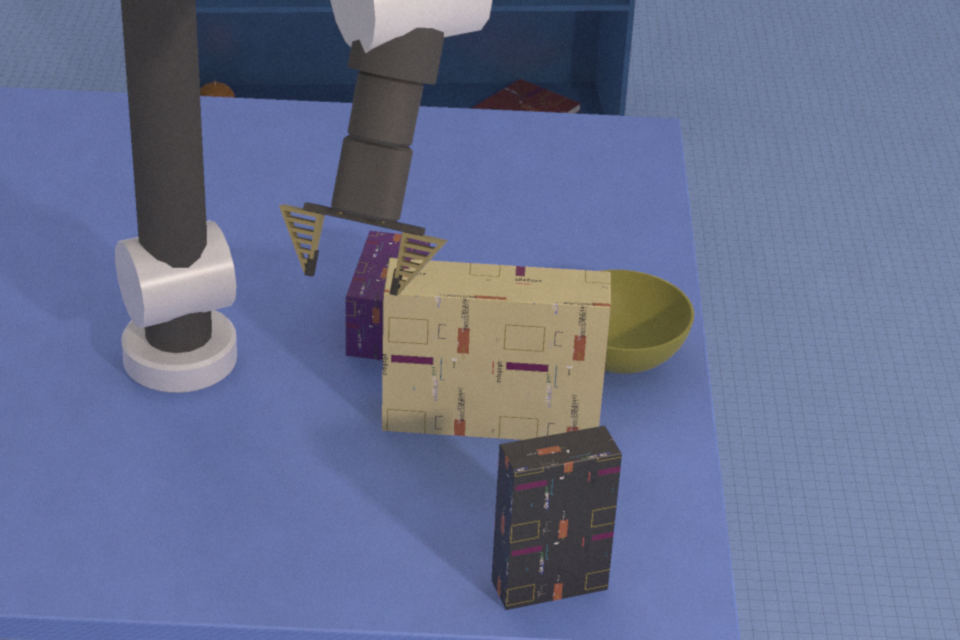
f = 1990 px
[request] Report the depth value at the box @ x=555, y=516.
[reply] It's 174 centimetres away.
[request] Now determine: the spot at x=568, y=458 or the spot at x=945, y=478, which is farther from the camera?
[reply] The spot at x=945, y=478 is more distant.
[request] The spot at x=568, y=458 is how far from the box @ x=555, y=516?
[reply] Just about 6 centimetres.
[request] For the log: distance between the spot at x=564, y=394 and the spot at x=574, y=552?
[reply] Close to 22 centimetres.
[request] Is the spot at x=902, y=132 at less than 700 centimetres from the camera?
[reply] Yes
